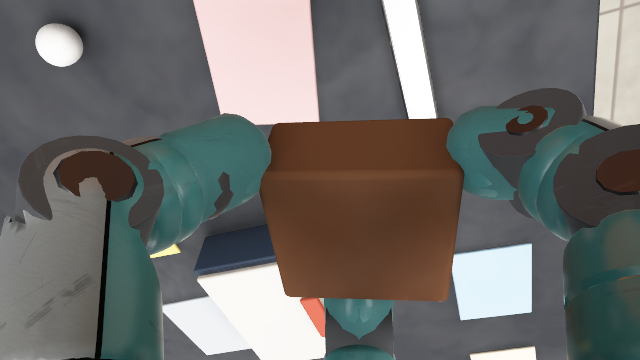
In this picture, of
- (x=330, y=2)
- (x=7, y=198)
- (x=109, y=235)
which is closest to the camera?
(x=109, y=235)

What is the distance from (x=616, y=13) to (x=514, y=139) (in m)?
1.212

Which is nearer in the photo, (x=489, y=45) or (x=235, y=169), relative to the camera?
(x=235, y=169)

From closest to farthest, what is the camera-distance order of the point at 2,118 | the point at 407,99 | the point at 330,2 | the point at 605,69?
the point at 330,2
the point at 407,99
the point at 2,118
the point at 605,69

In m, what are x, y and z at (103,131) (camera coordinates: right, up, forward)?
(-0.139, 0.031, 0.285)

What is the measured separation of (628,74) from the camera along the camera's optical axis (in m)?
1.132

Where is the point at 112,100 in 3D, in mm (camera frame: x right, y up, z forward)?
(-126, 48, 270)

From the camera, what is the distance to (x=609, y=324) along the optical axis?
0.189 feet

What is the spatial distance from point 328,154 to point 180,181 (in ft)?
0.126

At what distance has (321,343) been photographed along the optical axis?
1.177ft

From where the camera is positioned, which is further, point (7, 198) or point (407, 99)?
point (7, 198)

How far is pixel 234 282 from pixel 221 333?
0.143 metres

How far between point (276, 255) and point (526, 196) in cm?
6.8

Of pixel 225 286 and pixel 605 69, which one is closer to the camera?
pixel 225 286

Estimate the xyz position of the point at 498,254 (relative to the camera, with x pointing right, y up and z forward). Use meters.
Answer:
(0.135, -0.056, 0.335)

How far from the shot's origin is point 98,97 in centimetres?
26.9

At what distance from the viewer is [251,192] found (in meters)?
0.108

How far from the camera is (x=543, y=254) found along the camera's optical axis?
1.106 feet

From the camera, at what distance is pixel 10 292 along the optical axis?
0.061 metres

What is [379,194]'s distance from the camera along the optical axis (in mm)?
107

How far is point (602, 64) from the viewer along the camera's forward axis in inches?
44.03

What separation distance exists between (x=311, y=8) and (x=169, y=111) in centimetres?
10.9

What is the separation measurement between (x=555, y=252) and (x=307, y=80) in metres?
0.232
